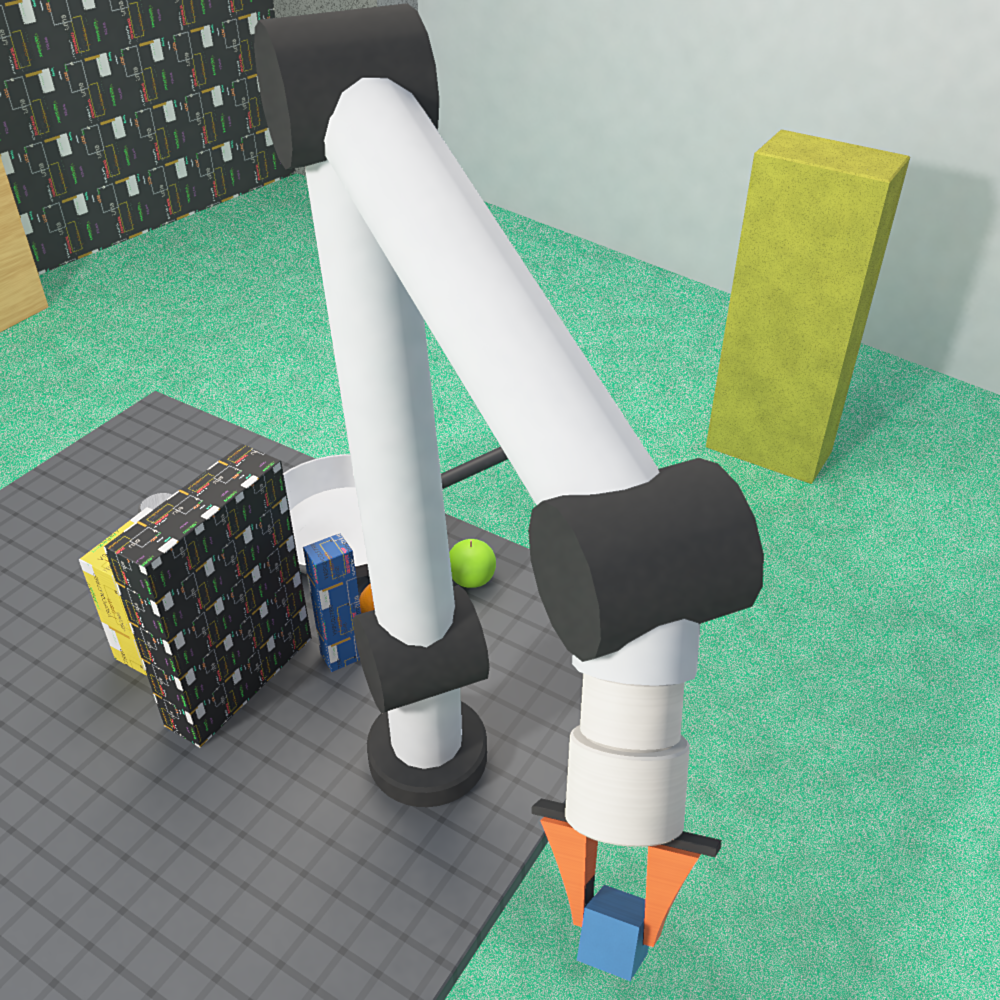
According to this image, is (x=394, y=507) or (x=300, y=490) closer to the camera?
(x=394, y=507)

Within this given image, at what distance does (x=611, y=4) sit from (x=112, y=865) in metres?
2.956

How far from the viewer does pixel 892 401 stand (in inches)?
115.89

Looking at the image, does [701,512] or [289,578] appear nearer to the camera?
[701,512]

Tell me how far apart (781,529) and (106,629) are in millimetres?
1744

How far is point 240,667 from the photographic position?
3.858ft

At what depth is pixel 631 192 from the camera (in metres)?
3.484

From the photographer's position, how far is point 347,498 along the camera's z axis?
1492 millimetres

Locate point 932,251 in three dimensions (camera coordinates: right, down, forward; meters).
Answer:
(1.219, -0.701, 2.893)

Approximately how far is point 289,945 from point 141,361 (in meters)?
2.434

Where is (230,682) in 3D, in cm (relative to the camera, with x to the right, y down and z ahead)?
(-30.7, 20.8, 116.9)

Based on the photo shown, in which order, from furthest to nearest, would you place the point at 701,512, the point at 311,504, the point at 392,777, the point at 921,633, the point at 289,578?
the point at 921,633 → the point at 311,504 → the point at 289,578 → the point at 392,777 → the point at 701,512

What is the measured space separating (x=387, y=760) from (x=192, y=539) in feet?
1.039

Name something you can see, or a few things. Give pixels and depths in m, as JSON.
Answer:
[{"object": "block", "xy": [613, 933], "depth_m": 0.644}]

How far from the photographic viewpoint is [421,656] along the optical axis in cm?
98.5

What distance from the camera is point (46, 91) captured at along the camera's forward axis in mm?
3262

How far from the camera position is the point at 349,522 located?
4.762 feet

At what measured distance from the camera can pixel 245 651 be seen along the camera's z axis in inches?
46.19
